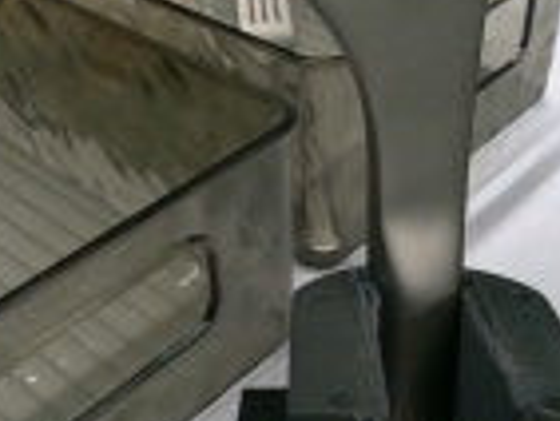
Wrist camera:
Operator: Say the depth of the flat metal utensil at (411, 113).
Robot: approx. 3.4 inches
Operator: I'd like to know which is nearer the camera: point (331, 411) or point (133, 232).
Robot: point (331, 411)
Operator: I'm checking: point (327, 69) further than 4 inches from the camera? Write 1 for yes and 0 for no.
Robot: 1
Operator: Measure the straight-line distance from the flat metal utensil at (411, 113) to point (331, 411).
Robot: approx. 1.3 inches
Operator: Point (272, 283) or point (299, 268): which one is nearer the camera?
Robot: point (272, 283)
Operator: Looking at this photo, what's the depth of point (335, 192)?
Robot: approx. 10.5 inches
